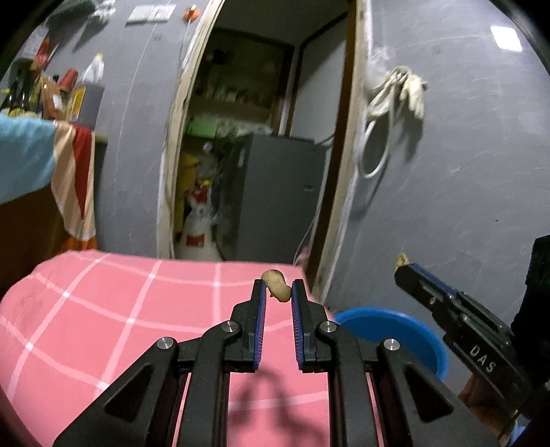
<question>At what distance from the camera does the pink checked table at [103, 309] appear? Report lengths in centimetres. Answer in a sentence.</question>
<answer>The pink checked table at [103, 309] is at a depth of 17.7 cm.</answer>
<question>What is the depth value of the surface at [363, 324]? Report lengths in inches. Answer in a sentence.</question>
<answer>The camera is separated from the surface at [363, 324] by 16.6 in.</answer>
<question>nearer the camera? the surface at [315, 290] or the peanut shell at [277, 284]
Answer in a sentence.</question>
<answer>Comparing how far the surface at [315, 290] and the peanut shell at [277, 284] are from the camera, the nearer is the peanut shell at [277, 284].</answer>
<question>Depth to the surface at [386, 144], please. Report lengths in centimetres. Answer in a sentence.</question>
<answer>The estimated depth of the surface at [386, 144] from the camera is 71.6 cm.</answer>
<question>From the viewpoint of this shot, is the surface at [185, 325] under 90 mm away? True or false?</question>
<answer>false</answer>
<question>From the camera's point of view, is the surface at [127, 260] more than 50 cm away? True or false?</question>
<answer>false</answer>
